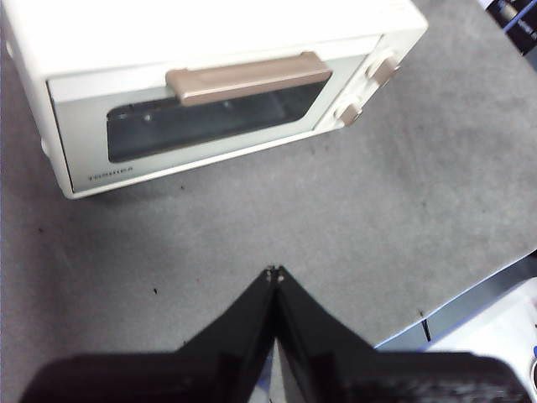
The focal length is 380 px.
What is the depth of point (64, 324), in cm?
34.7
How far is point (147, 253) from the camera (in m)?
0.398
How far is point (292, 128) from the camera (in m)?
0.470
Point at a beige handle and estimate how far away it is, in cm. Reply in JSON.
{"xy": [196, 87], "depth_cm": 26.6}
